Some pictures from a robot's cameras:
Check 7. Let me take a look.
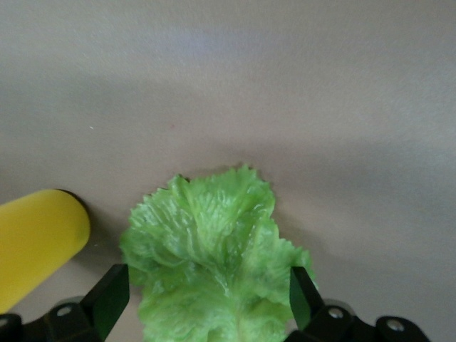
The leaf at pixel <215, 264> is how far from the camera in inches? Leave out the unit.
6.7

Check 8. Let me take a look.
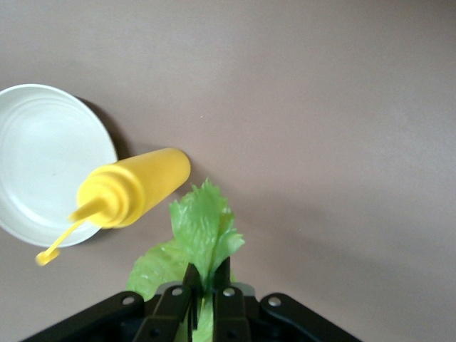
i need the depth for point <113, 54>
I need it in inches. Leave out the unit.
12.5

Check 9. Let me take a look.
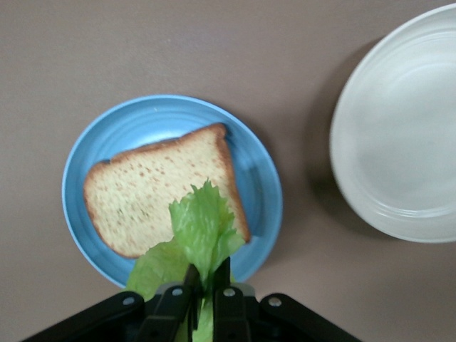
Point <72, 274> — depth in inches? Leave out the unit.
11.8

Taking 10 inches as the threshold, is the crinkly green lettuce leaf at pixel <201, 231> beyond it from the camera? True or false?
False.

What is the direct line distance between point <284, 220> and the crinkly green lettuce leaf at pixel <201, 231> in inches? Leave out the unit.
5.9

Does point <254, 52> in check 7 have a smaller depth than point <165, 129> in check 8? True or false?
True.

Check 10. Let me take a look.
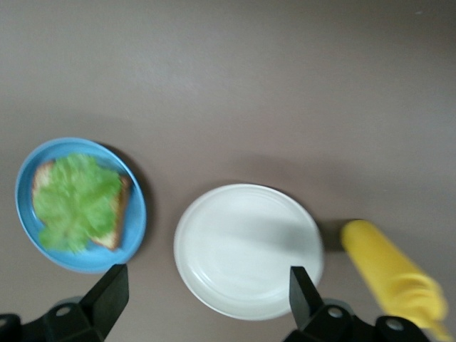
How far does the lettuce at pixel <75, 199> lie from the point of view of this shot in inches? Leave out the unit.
14.8

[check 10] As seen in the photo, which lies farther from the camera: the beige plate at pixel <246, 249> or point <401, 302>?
beige plate at pixel <246, 249>

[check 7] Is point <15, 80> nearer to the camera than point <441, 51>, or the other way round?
point <441, 51>

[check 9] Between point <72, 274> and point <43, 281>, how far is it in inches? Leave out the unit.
1.4

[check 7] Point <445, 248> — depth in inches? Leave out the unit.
6.5

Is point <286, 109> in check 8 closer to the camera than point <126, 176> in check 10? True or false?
True.

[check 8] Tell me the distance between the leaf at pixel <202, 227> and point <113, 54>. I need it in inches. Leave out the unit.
10.3

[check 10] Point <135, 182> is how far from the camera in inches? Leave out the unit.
14.6

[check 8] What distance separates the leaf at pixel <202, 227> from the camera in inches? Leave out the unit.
6.1

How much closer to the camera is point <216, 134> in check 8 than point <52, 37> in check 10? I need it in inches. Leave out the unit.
2.3

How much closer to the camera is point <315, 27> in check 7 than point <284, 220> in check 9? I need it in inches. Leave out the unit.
5.3

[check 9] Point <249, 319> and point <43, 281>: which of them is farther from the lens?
point <43, 281>

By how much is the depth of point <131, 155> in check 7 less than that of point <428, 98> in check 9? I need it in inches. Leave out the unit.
2.8

